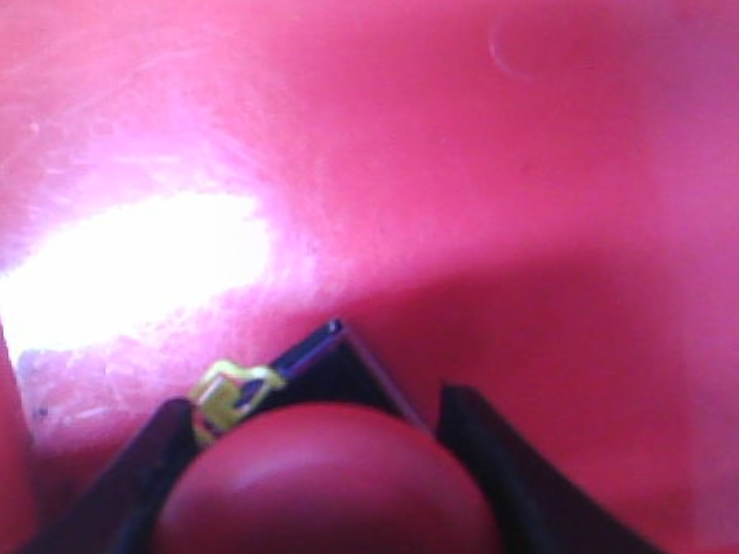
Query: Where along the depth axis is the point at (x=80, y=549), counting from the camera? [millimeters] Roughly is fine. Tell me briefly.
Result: Roughly 76 millimeters from the viewpoint.
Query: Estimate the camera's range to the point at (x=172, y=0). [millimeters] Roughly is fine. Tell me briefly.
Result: About 152 millimeters from the camera.
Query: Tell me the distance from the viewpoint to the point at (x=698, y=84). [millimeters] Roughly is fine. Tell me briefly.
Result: 159 millimeters, roughly.
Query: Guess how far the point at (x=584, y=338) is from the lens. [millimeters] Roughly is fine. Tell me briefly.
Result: Maybe 162 millimeters.
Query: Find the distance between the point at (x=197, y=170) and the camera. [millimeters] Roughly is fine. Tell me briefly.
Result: I'd estimate 154 millimeters.
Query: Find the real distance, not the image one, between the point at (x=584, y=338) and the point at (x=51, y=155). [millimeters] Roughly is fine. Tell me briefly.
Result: It comes to 109 millimeters.
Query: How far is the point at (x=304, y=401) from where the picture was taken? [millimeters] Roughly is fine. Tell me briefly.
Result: The point at (x=304, y=401) sits about 136 millimeters away.
